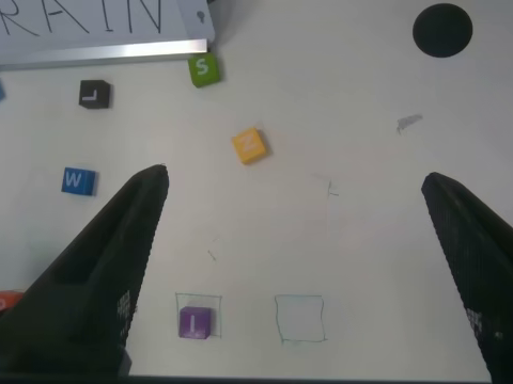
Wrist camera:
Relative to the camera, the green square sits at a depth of 37.9cm.
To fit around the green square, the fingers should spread 2.9cm.
